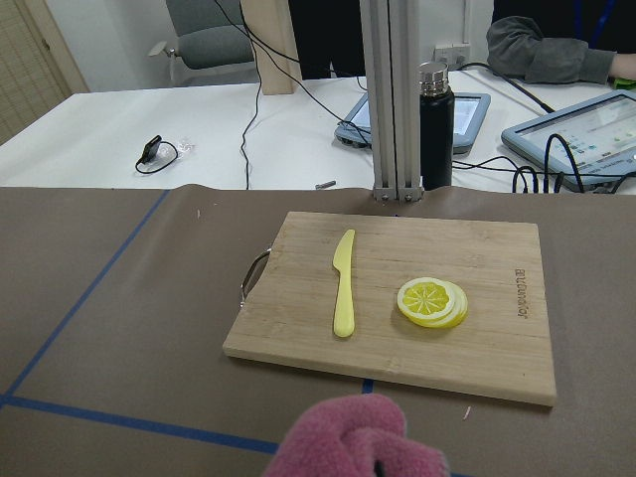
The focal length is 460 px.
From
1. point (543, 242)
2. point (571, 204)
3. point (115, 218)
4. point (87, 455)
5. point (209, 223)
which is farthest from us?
point (115, 218)

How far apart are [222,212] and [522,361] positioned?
1.539 ft

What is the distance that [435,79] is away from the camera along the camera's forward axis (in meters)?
0.706

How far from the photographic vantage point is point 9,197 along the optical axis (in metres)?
0.856

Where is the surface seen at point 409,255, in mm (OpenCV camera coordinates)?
(110, 23, 556)

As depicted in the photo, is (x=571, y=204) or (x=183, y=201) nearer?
(x=571, y=204)

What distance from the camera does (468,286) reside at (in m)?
0.506

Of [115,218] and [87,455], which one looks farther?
[115,218]

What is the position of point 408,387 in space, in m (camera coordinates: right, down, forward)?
(0.087, 0.145, 0.445)

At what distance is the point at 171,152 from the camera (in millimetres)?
1126

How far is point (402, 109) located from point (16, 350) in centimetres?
55.9

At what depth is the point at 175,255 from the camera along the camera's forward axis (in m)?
0.650

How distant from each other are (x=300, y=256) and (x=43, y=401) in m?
0.327

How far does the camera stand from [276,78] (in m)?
1.255

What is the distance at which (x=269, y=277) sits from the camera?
1.853ft

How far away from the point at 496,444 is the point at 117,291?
48.6cm

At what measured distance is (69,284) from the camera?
0.639 meters

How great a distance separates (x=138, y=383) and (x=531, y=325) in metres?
0.414

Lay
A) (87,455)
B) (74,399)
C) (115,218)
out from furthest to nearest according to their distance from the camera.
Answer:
(115,218)
(74,399)
(87,455)

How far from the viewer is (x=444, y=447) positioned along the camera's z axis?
397mm

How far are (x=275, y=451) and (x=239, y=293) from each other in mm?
209

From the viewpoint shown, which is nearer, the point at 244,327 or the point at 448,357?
the point at 448,357

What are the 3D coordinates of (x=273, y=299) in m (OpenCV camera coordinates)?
(-0.053, 0.073, 0.536)
